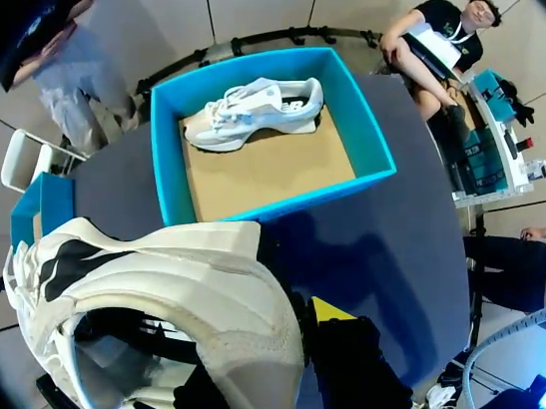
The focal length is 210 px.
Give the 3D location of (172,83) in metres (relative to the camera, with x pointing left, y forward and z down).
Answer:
(0.198, 0.322, -0.235)

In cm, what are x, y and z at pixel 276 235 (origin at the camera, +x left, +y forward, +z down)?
(-0.8, 41.8, 6.3)

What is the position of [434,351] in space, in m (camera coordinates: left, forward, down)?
(-0.479, 0.370, 0.438)

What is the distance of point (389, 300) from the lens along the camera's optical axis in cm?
40.0

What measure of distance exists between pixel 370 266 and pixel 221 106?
453 mm

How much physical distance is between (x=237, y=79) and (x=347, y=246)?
427 mm

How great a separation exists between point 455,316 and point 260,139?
761 mm

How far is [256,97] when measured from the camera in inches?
14.00

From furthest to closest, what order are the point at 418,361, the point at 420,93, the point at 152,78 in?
the point at 152,78 > the point at 420,93 > the point at 418,361

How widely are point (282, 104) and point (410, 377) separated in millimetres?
817

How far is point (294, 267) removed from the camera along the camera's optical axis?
0.409 metres

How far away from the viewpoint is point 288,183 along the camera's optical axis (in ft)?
1.416

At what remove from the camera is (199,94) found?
38.6 centimetres

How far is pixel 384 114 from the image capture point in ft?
1.575

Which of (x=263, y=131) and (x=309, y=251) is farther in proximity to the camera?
(x=263, y=131)

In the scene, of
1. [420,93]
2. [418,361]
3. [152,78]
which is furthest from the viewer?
[152,78]

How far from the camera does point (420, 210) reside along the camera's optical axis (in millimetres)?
438

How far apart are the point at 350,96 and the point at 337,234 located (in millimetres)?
287

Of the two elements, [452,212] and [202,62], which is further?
[202,62]

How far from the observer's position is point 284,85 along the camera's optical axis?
14.87 inches

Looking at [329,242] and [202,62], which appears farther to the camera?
[202,62]

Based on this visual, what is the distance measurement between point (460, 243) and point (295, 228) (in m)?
0.508

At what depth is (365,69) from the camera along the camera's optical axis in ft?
4.744
